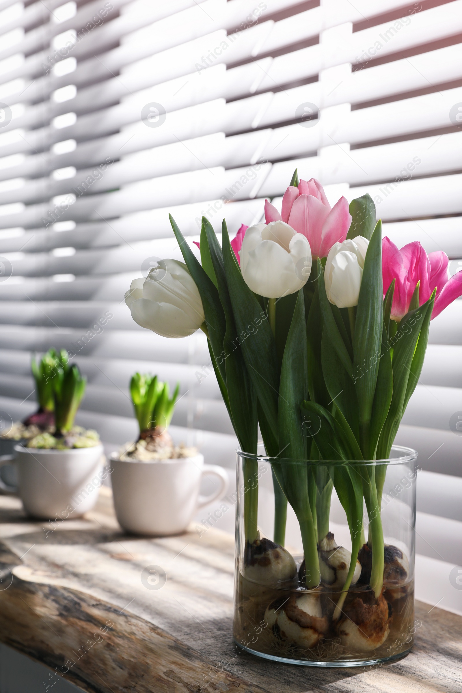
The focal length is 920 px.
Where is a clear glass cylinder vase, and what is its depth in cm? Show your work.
Position in the image: (335, 565)
Opposite edges: (320, 664), (329, 463)
Apparent span = sqrt((329 - 320)^2 + (664 - 463)^2) = 201 px
Real span ≈ 15.6 cm
Depth = focal length * real span / apparent span = 920 * 15.6 / 201 = 71.4 cm
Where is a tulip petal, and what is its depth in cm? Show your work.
Position in the image: (397, 274)
Opposite edges: (386, 236), (402, 316)
Apparent span = sqrt((402 - 386)^2 + (316 - 236)^2) = 82 px
Real span ≈ 6.3 cm
Depth = focal length * real span / apparent span = 920 * 6.3 / 82 = 70.7 cm
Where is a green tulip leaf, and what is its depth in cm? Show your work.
Position in the image: (368, 334)
Opposite edges: (363, 454), (378, 222)
Apparent span = sqrt((378 - 363)^2 + (454 - 222)^2) = 232 px
Real span ≈ 17.3 cm
Depth = focal length * real span / apparent span = 920 * 17.3 / 232 = 68.6 cm
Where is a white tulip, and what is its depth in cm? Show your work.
Position in the image: (166, 301)
Opposite edges: (142, 277), (195, 331)
Apparent span = sqrt((195 - 142)^2 + (331 - 277)^2) = 76 px
Real span ≈ 6.0 cm
Depth = focal length * real span / apparent span = 920 * 6.0 / 76 = 72.6 cm
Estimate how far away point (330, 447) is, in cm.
70.8
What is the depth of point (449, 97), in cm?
87.5
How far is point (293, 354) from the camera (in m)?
0.700
